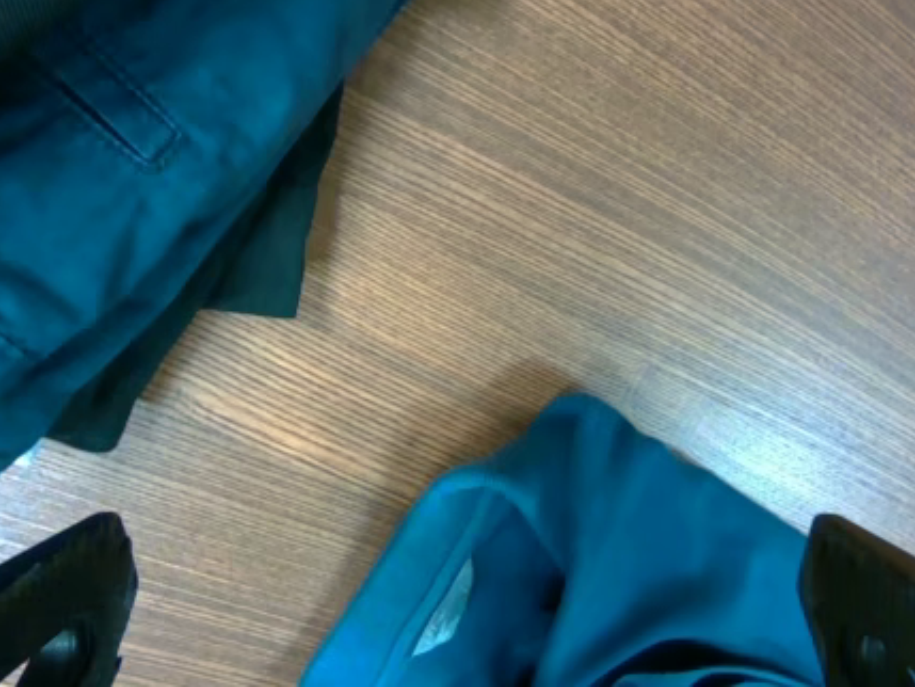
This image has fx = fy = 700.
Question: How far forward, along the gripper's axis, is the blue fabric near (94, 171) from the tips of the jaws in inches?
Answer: I'd say 3.7 inches.

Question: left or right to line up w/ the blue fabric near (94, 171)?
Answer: Confirmed: left.

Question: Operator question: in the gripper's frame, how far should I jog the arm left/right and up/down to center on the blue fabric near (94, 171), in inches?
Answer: Go 3.6 inches left and 1.1 inches up.

